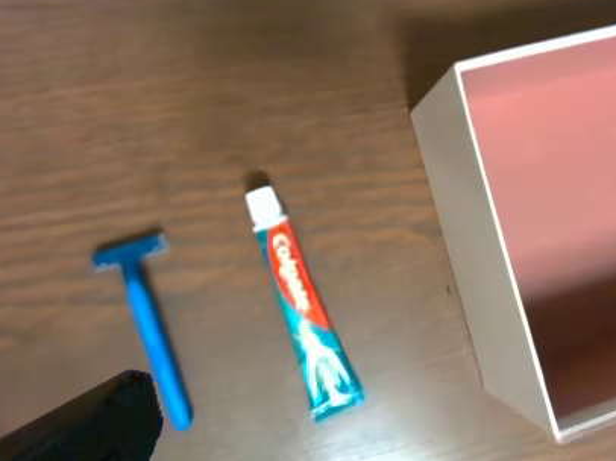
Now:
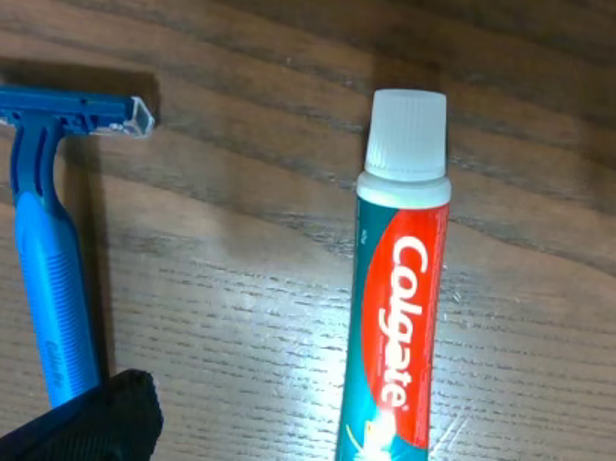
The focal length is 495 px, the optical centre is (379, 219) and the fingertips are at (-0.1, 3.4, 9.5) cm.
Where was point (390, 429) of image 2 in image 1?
[309, 322]
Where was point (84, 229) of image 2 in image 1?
[152, 298]
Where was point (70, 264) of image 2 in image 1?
[152, 308]
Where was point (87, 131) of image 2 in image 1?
[144, 255]
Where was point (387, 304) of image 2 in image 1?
[281, 264]
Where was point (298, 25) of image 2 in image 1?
[209, 188]
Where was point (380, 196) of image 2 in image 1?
[262, 227]
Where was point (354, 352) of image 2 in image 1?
[278, 293]
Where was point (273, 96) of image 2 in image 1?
[210, 216]
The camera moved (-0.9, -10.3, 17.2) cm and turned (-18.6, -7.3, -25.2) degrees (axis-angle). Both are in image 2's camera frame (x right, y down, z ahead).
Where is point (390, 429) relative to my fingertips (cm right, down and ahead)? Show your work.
In image 1: (309, 322)
Lens distortion: small
Without the rotation = (309, 322) rotated by (18.6, 7.3, 25.2) degrees = (370, 139)
Disparity in y = 139 - 429 = -290 px
Pixels from centre = 139 - 219 = -80 px
Depth = (focal length · move down - pixels from centre · move ahead) / disparity = (495 · (-10.3) - (-80) · 17.2) / (-290) = (-5098.5 - (-1376)) / (-290) = -3722.5 / (-290) = 12.8 cm
Right of the camera = (x - centre x) · depth / focal length = (390 - 379) · 12.8 / 495 = 0.3 cm
Down from the camera = (y - centre y) · depth / focal length = (429 - 219) · 12.8 / 495 = 5.4 cm
Offset = (right, down, depth) - fingertips = (0.3, 5.4, 12.8) - (-0.1, 3.4, 9.5) = (0.4, 2.0, 3.3) cm
Between the fingers? no
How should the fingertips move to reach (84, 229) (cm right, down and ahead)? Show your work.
In image 1: (152, 298)
Lens distortion: small
Without the rotation = (152, 298) rotated by (18.6, 7.3, 25.2) degrees = (241, 51)
Disparity in y = 51 - 229 = -178 px
Pixels from centre = 51 - 219 = -168 px
Depth = (focal length · move down - pixels from centre · move ahead) / disparity = (495 · (-10.3) - (-168) · 17.2) / (-178) = (-5098.5 - (-2889.6)) / (-178) = -2208.9 / (-178) = 12.4 cm
Right of the camera = (x - centre x) · depth / focal length = (84 - 379) · 12.4 / 495 = -7.4 cm
Down from the camera = (y - centre y) · depth / focal length = (229 - 219) · 12.4 / 495 = 0.3 cm
Offset = (right, down, depth) - fingertips = (-7.4, 0.3, 12.4) - (-0.1, 3.4, 9.5) = (-7.3, -3.1, 2.9) cm
Between the fingers? no
